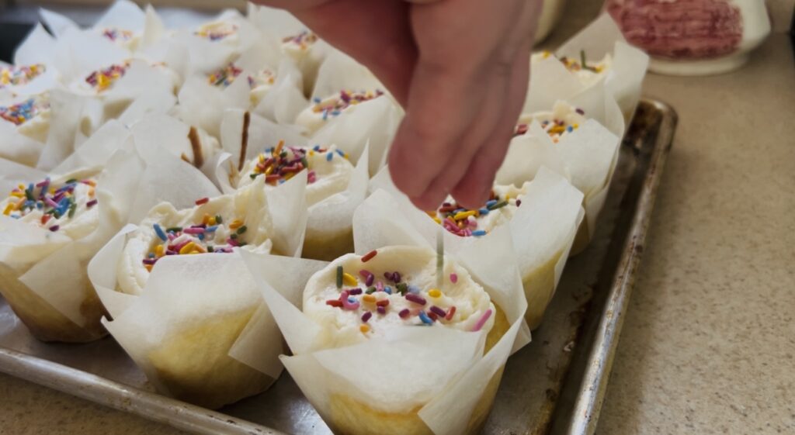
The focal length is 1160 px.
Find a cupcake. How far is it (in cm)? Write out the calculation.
Pixel: (191, 299)
Endpoints: (181, 210), (210, 407)
Size in pixels = √((210 - 181)² + (407 - 210)²) = 199 px
Actual size ≈ 7.3 cm
Depth = focal length · actual size / size in pixels = 1160 · 7.3 / 199 = 42.6 cm
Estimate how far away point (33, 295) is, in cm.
46.5
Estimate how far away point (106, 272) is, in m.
0.433
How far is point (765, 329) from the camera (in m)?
0.443
